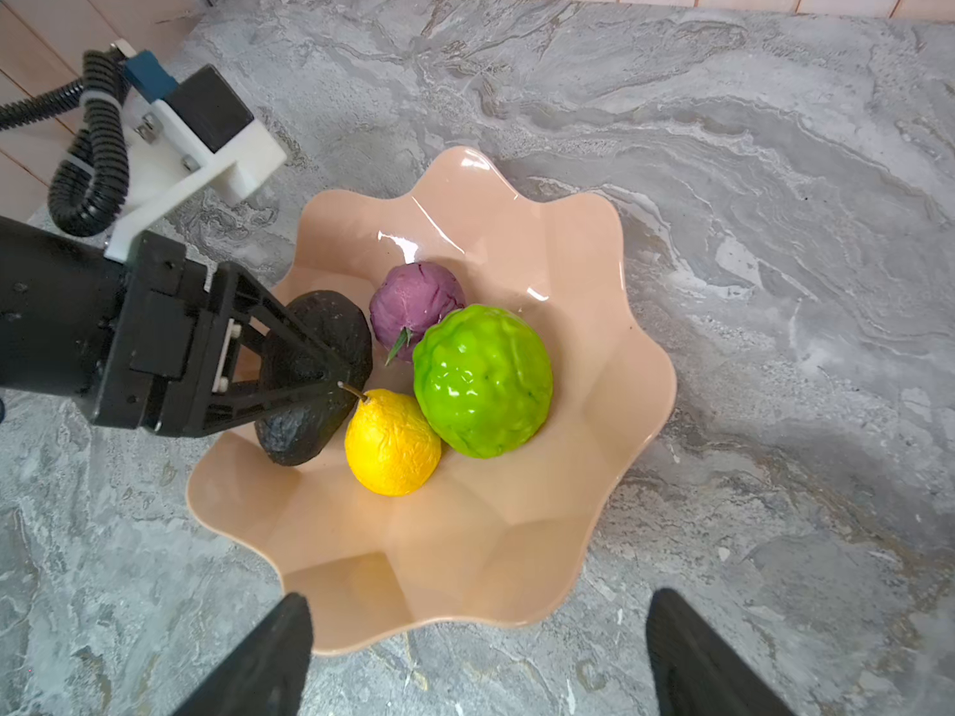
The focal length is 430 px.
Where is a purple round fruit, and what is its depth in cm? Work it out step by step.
Position in the image: (413, 300)
Opposite edges: (374, 336), (449, 270)
Size in the image = √((449 − 374)² + (336 − 270)²) = 100 px
True size ≈ 5.6 cm
Depth = focal length × true size ÷ size in the image = 430 × 5.6 ÷ 100 = 24.1 cm
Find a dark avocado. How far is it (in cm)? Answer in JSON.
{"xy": [295, 438], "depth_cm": 22.4}
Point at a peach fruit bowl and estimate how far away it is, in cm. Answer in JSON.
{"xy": [454, 566], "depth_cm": 20.4}
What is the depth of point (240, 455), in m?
0.242
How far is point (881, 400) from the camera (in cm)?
22.0
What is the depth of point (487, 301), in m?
0.280
